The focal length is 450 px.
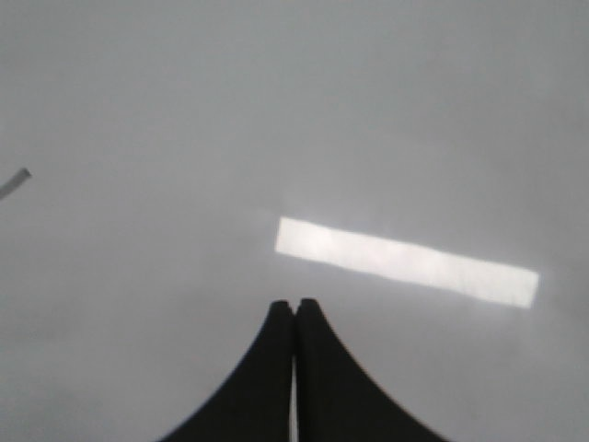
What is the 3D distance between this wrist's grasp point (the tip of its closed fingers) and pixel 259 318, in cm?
10.4

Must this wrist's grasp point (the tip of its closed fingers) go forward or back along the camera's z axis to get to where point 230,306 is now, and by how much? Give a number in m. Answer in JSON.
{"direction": "forward", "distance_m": 0.103}

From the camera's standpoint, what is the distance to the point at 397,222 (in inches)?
9.49

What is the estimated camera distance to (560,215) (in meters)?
0.242

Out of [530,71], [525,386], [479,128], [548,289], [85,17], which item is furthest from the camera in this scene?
[85,17]

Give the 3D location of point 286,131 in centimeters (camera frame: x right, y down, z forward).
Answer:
(-0.7, -4.8, 27.2)

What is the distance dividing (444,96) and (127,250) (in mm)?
208

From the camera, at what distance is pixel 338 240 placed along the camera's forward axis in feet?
0.776

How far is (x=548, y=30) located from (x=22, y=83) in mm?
352

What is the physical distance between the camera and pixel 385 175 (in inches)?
10.07

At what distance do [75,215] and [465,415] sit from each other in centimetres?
21.6

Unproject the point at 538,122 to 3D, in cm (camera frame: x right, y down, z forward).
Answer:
(14.4, -5.3, 27.2)

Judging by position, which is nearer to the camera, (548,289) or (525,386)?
(525,386)

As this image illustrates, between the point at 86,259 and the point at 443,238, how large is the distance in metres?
0.184

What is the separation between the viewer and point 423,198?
0.814 ft

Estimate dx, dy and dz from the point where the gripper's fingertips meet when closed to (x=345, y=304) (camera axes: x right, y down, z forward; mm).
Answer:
(23, 14, 103)

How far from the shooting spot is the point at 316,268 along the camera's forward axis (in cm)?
22.9

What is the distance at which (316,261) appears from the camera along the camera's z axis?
231mm

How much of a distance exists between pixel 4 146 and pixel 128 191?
8.5 centimetres

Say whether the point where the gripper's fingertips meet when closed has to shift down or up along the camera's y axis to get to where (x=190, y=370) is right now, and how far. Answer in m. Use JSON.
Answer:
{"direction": "down", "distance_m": 0.040}

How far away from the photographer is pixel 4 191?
25.2 centimetres

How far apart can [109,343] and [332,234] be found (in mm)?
120

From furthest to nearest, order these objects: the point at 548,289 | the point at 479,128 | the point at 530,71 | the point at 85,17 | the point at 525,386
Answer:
the point at 85,17 > the point at 530,71 > the point at 479,128 > the point at 548,289 > the point at 525,386

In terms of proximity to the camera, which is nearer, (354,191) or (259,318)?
(259,318)

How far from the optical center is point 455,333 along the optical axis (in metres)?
0.213

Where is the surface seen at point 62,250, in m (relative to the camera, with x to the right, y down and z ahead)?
(-0.122, 0.020, 0.235)

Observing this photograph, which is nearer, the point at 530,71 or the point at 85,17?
the point at 530,71
